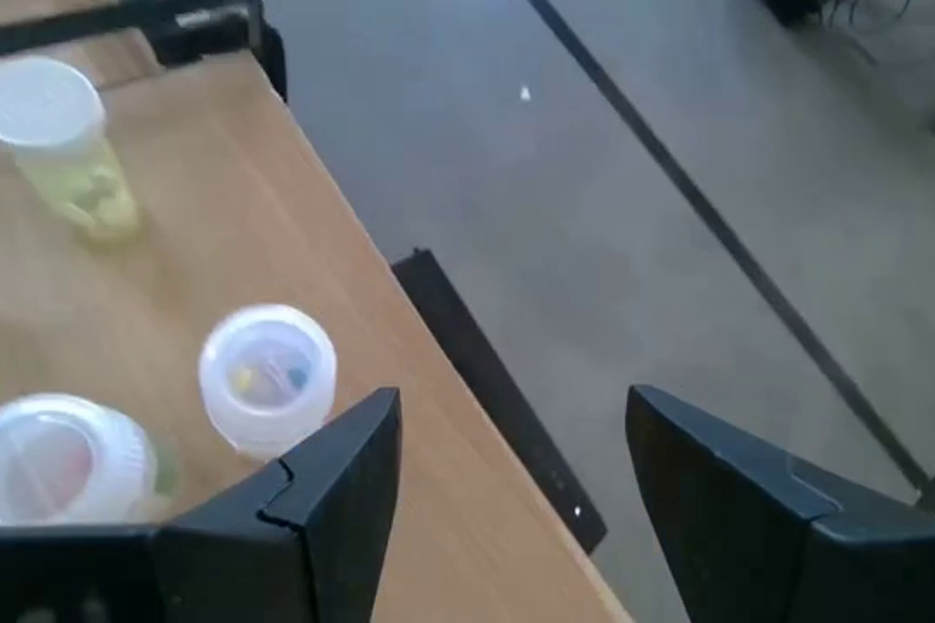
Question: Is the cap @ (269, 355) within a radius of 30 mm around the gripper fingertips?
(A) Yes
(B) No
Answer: B

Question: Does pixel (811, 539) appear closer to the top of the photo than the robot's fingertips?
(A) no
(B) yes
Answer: A

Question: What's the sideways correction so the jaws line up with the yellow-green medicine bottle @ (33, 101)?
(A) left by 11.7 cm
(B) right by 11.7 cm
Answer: A

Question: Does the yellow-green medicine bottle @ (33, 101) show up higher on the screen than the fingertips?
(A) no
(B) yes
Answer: B

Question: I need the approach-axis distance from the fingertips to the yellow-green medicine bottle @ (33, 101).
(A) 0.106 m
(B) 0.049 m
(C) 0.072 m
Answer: B

